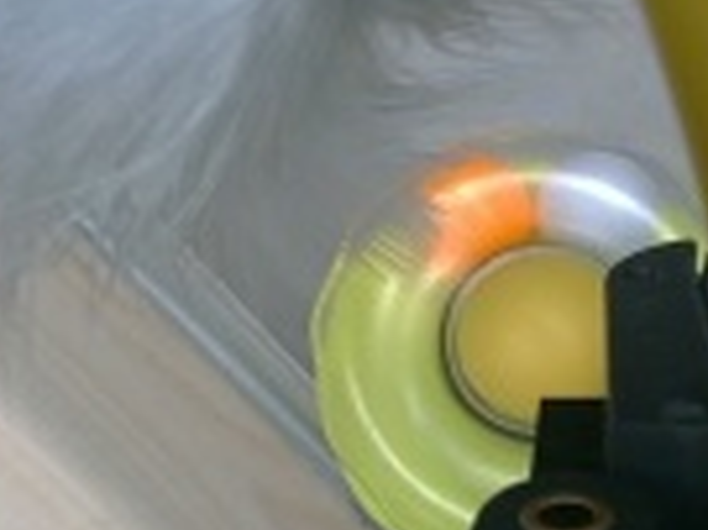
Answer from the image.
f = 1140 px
<question>Estimate the distance between the camera and the surface at (13, 401). In mm, please.</question>
<answer>roughly 466 mm</answer>
<question>how far is the surface at (705, 469) from the surface at (196, 443) in real life
In mm, please.</question>
<answer>roughly 388 mm</answer>
<question>What distance is there between the surface at (97, 464) and the surface at (13, 401) in mm?</question>
<answer>roughly 40 mm</answer>
<question>How far is the surface at (322, 233) from me, looking through this camera in mm?</question>
<answer>roughly 455 mm</answer>
<question>What is the distance between the camera and the surface at (97, 464) in mm?</question>
<answer>roughly 459 mm</answer>
